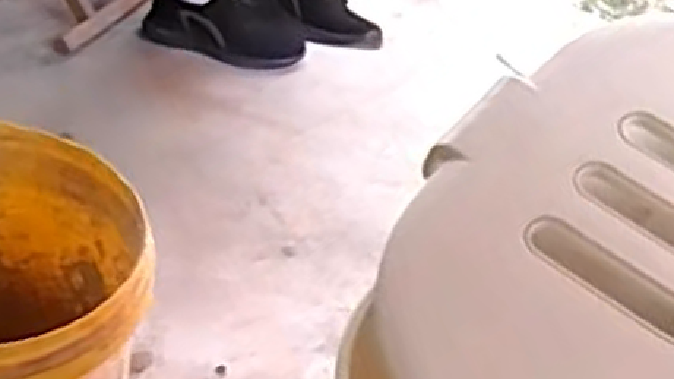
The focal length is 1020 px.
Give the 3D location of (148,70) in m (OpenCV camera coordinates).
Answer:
(-0.325, -0.203, 1.758)

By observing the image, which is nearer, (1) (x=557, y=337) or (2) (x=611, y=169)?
(1) (x=557, y=337)

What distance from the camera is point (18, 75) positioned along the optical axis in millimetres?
1717

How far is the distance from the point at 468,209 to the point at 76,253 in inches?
27.87

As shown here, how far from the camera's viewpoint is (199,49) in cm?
181.8

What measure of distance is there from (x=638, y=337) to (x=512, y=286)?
51mm

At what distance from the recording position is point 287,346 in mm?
1301

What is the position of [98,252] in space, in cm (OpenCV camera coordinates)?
(-24.5, 6.4, 103.5)

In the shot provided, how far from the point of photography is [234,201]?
152.7 centimetres

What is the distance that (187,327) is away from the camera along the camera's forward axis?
131.1 cm

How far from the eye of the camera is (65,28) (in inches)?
71.61

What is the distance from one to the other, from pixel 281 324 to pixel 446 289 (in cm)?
94.3

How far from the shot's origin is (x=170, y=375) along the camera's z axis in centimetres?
124.1

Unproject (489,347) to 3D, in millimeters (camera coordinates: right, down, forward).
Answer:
(58, 61, 397)

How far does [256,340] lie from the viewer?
1305 mm

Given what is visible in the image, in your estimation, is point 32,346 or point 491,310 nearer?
point 491,310

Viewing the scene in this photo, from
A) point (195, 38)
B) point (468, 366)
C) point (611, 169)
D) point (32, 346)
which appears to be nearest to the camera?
point (468, 366)

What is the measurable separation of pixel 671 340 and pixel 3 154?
750 mm

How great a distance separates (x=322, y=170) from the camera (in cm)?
160.7

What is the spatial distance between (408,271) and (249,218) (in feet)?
3.641

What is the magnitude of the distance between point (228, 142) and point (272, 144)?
70mm

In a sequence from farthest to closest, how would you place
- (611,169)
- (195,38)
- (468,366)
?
(195,38), (611,169), (468,366)

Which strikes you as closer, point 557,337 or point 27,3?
point 557,337
